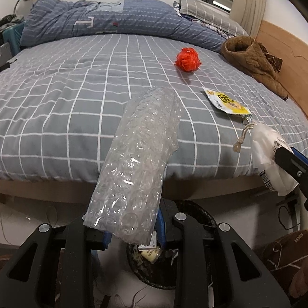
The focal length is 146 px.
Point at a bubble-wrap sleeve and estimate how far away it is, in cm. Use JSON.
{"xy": [139, 166], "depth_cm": 8.4}
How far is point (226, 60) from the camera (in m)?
0.621
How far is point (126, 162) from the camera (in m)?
0.083
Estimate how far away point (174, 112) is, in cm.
12.3
